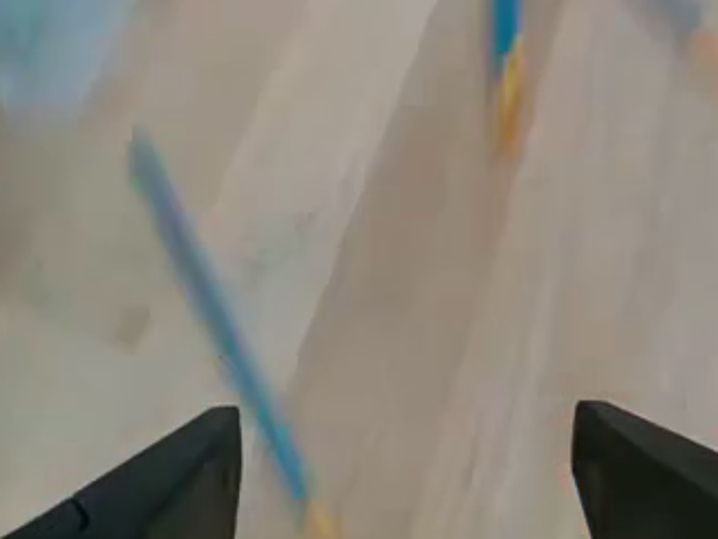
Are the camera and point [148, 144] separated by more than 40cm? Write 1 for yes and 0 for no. 0
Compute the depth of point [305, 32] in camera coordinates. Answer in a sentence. Point [305, 32] sits about 27.6cm away.
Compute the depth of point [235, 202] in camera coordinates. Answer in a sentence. I'd say 24.1cm.
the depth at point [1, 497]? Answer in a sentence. I'd estimate 19.3cm.
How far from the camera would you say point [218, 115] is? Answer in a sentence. It's roughly 25.5cm from the lens.
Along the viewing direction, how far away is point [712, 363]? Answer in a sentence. Point [712, 363] sits about 23.4cm away.
